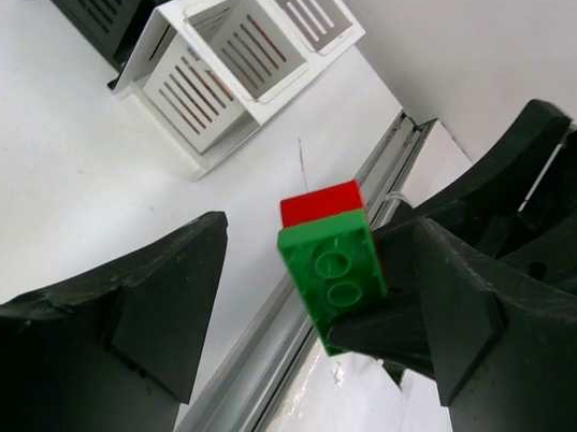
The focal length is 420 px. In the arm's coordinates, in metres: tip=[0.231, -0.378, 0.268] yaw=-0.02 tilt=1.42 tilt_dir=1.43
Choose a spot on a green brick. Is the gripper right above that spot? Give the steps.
Green brick: pixel (328, 254)
Going straight down, the gripper lands at: (316, 225)
Gap right in the image: about 0.006 m
Gap up in the image: about -0.009 m
Image right, in the arm's axes = (cos(yaw), sin(yaw)) = (cos(-0.02), sin(-0.02)) = (1.000, -0.020)
Image up, in the arm's axes = (-sin(yaw), cos(yaw)) = (0.020, 1.000)
Move = gap right * image right + gap up * image up = 0.006 * (1.000, -0.020) + (-0.009) * (0.020, 1.000) = (0.006, -0.009) m
Target = tip + move = (0.231, -0.378) + (0.006, -0.009) = (0.237, -0.387) m
Distance to move = sqrt(0.006^2 + (-0.009)^2) = 0.011 m
Lined up (within 0.02 m)? 0.011 < 0.02, so yes
